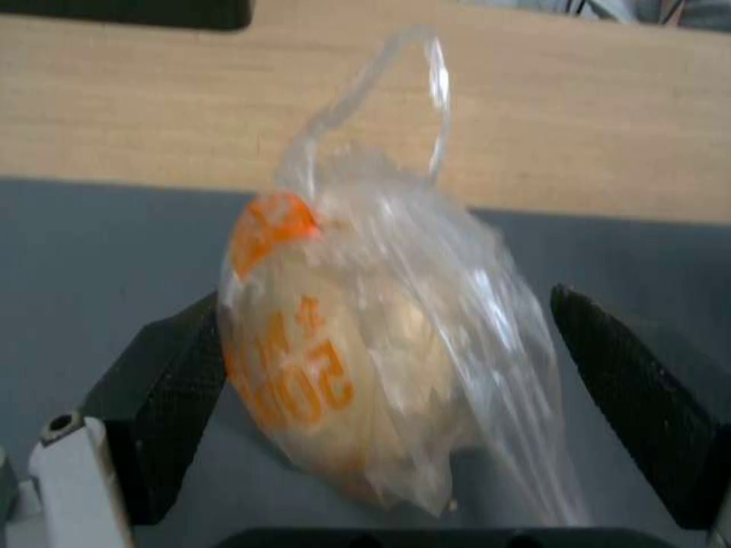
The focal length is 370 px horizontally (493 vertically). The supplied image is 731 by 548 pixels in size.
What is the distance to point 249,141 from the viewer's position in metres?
0.204

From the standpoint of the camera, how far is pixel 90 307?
0.467ft

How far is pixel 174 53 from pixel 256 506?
0.758 feet

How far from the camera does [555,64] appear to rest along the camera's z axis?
0.951ft

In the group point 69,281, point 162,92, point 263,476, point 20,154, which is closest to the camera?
point 263,476

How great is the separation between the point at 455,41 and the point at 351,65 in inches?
3.70

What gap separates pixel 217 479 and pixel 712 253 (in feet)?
0.808

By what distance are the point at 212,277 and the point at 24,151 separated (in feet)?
0.396

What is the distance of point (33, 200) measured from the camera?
6.60 inches

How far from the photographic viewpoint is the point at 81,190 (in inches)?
6.81

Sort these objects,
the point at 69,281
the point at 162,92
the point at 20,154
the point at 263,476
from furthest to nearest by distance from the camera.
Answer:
the point at 162,92
the point at 20,154
the point at 69,281
the point at 263,476

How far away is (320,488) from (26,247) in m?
0.147

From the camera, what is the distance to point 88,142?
0.192 meters

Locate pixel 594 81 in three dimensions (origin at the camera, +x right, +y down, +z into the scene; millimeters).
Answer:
(175, -111, 282)

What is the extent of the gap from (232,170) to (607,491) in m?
0.191

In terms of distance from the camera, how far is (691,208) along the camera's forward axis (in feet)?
0.691

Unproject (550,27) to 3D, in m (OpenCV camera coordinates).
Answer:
(0.164, -0.166, 0.329)

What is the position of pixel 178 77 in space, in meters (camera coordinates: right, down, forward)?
(-0.118, -0.093, 0.230)

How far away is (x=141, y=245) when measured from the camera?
0.526 feet

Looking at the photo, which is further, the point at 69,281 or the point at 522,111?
the point at 522,111

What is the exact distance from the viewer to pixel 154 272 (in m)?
0.154

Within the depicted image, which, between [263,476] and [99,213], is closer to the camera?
[263,476]
